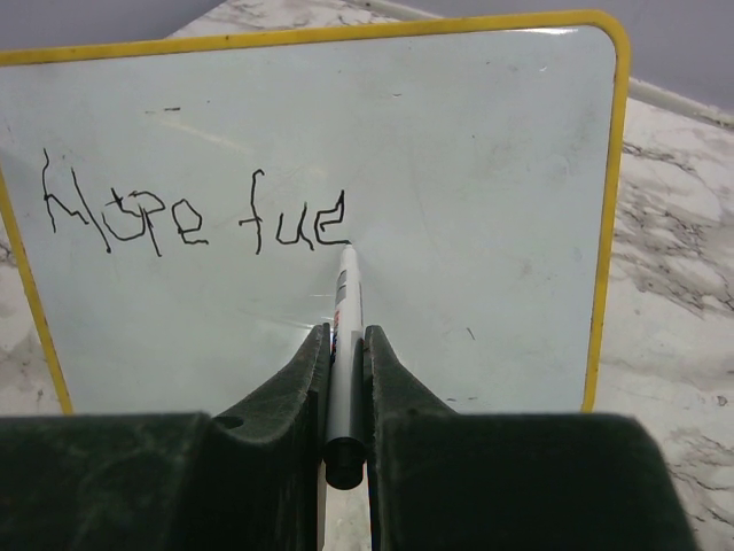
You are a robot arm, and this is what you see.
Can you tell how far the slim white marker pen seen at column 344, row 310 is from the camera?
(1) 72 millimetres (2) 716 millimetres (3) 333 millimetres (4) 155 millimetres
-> 4
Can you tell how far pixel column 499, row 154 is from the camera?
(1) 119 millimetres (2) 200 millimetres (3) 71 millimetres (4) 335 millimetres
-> 2
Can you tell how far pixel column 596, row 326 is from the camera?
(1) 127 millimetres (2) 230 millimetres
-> 2
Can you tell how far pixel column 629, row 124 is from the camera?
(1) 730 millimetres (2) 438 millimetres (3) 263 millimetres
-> 2
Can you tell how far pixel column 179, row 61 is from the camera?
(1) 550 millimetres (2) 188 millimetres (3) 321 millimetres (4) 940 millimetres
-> 2
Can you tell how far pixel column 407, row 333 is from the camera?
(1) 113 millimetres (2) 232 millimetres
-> 2
